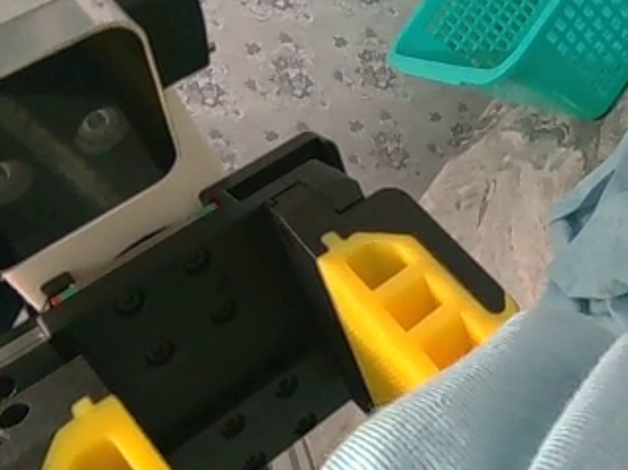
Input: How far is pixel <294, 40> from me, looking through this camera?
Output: 75.1 cm.
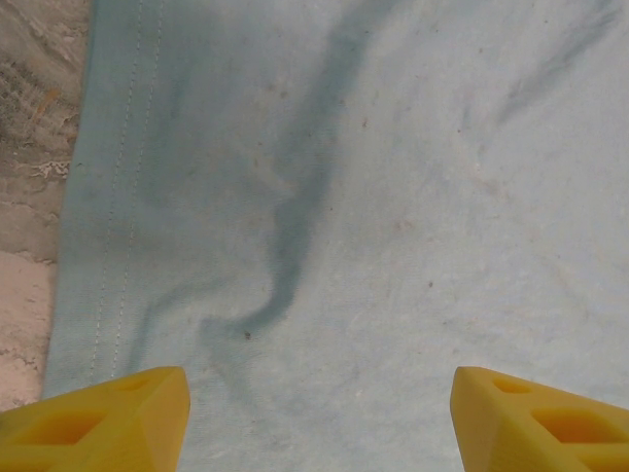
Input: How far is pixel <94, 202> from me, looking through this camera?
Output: 13.3 cm.
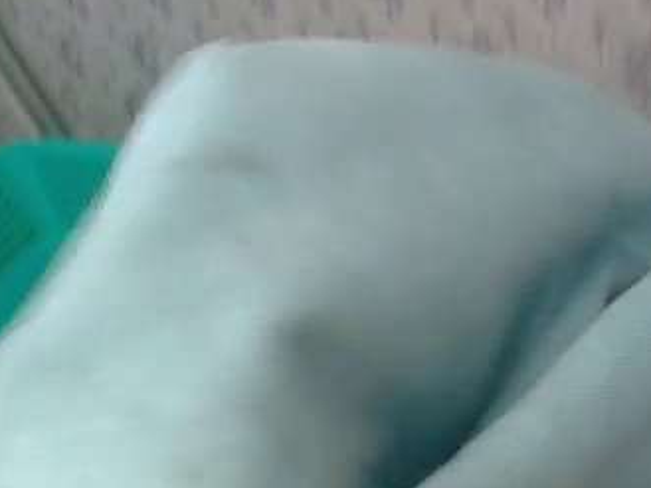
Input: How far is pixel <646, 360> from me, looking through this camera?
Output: 11.0 cm.
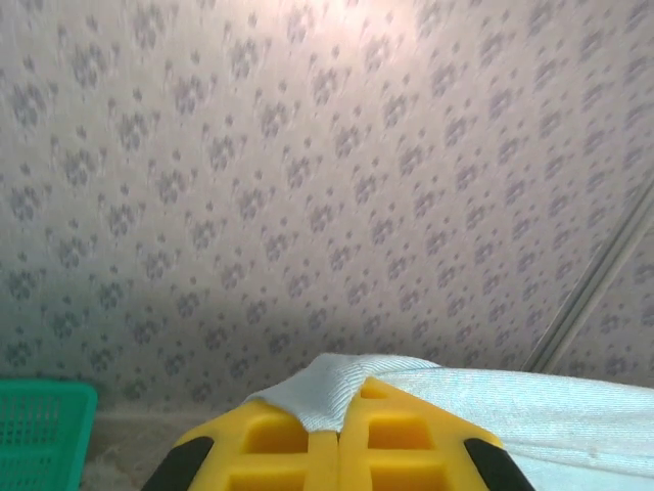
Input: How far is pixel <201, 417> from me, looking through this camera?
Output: 74.1 cm.
